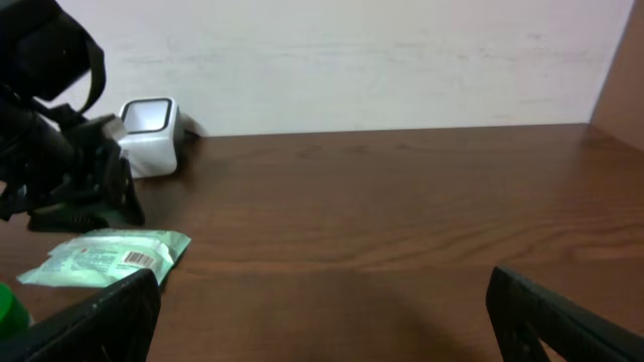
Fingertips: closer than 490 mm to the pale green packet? Yes
